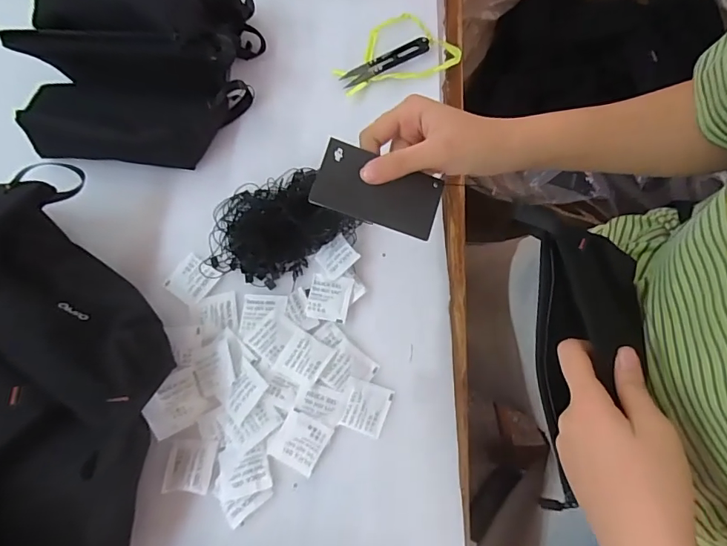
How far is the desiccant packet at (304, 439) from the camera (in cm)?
37.7
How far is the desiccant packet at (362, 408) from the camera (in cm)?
38.8
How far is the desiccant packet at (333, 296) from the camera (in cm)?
41.9
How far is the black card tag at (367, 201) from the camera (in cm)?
33.6
